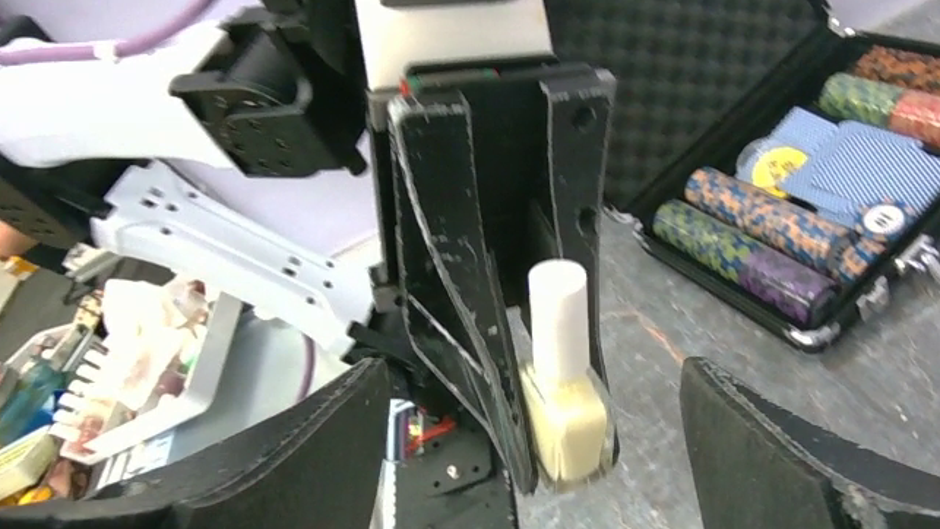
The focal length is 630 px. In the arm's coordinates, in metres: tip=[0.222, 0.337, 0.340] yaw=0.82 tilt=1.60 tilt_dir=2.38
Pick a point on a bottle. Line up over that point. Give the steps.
Bottle: at (565, 390)
Where the gripper would land: (601, 445)
Gap right in the image ~ -0.006 m
Gap up in the image ~ 0.012 m
Image right, in the arm's axes = (cos(yaw), sin(yaw)) = (cos(0.82), sin(0.82)) = (0.682, 0.731)
Image up, in the arm's axes = (-sin(yaw), cos(yaw)) = (-0.731, 0.682)
Move = gap right * image right + gap up * image up = -0.006 * (0.682, 0.731) + 0.012 * (-0.731, 0.682) = (-0.013, 0.004) m
New position = tip + move = (0.222, 0.337) + (-0.013, 0.004) = (0.209, 0.341) m
Distance to move = sqrt((-0.013)**2 + 0.004**2) = 0.014 m
Lined up already (within 0.02 m)? 0.014 < 0.02, so yes
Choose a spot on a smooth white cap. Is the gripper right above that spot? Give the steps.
Smooth white cap: at (556, 276)
Where the gripper would land: (601, 445)
Gap right in the image ~ 0.004 m
Gap up in the image ~ 0.030 m
Image right, in the arm's axes = (cos(yaw), sin(yaw)) = (cos(0.82), sin(0.82)) = (0.682, 0.731)
Image up, in the arm's axes = (-sin(yaw), cos(yaw)) = (-0.731, 0.682)
Move = gap right * image right + gap up * image up = 0.004 * (0.682, 0.731) + 0.030 * (-0.731, 0.682) = (-0.019, 0.023) m
New position = tip + move = (0.222, 0.337) + (-0.019, 0.023) = (0.203, 0.360) m
Distance to move = sqrt((-0.019)**2 + 0.023**2) = 0.030 m
Lined up (within 0.02 m)? 0.030 >= 0.02, so no
